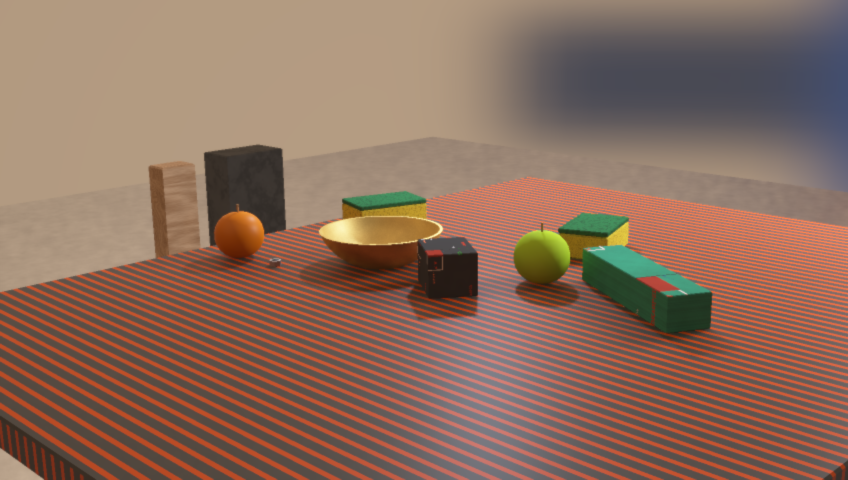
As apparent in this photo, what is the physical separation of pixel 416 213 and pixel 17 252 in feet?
11.624

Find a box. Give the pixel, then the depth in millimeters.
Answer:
(647, 289), 1001 millimeters

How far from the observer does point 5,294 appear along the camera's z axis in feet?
3.694

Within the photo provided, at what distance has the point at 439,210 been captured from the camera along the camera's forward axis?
1503 millimetres

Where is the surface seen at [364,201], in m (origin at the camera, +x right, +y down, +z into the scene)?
(-0.081, -0.052, 1.415)

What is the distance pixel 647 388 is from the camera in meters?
0.844

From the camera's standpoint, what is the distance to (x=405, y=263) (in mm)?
1195

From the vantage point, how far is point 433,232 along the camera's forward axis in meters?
1.247

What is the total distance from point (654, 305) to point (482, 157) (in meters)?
5.758

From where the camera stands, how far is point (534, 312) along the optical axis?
1.040 m

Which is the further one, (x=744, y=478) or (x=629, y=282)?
(x=629, y=282)

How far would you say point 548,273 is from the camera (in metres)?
1.112

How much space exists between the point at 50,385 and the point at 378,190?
4860mm

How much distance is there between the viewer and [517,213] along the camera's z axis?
1.477 meters

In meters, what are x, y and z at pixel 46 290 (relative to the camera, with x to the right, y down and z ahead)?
(-0.414, 0.055, 1.138)

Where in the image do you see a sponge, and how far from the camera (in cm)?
(594, 232), 121.6 cm

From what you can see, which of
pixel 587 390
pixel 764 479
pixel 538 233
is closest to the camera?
pixel 764 479

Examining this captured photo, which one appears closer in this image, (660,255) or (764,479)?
(764,479)

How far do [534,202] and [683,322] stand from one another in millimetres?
594
